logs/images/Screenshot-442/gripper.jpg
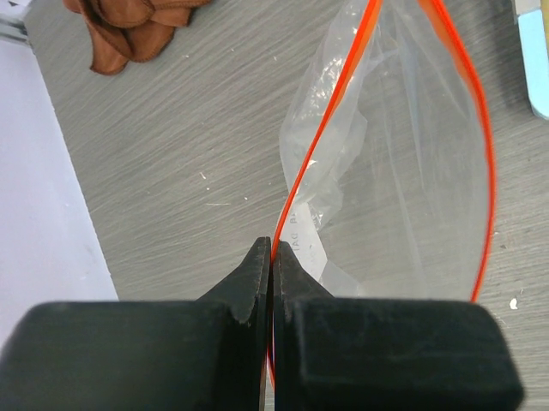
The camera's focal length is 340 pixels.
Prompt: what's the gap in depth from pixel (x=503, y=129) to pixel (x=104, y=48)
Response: Around 18.4cm.

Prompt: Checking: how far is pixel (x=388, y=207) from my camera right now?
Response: Around 31.9cm.

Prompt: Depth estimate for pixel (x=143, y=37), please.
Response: Around 40.9cm.

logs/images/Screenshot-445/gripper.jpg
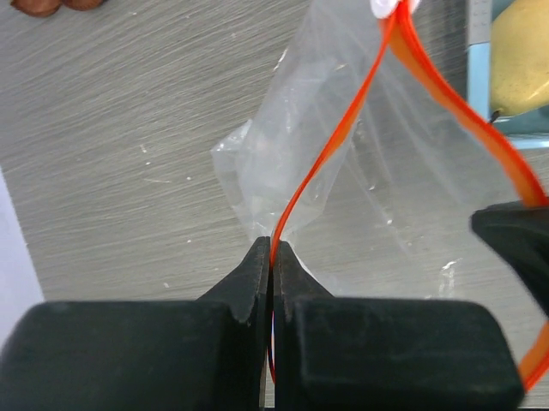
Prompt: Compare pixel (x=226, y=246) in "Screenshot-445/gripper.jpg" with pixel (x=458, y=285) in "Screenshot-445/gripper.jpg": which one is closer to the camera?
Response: Pixel (x=458, y=285) in "Screenshot-445/gripper.jpg".

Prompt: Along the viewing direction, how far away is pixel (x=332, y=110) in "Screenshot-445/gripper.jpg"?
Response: Around 31.5cm.

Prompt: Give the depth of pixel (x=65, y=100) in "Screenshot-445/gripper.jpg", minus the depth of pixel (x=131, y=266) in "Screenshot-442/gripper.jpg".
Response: -9.5cm.

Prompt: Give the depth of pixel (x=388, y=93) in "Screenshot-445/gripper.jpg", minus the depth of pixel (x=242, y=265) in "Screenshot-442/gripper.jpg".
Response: 18.8cm.

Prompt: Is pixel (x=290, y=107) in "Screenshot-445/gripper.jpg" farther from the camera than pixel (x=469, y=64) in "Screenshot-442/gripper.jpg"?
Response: Yes.

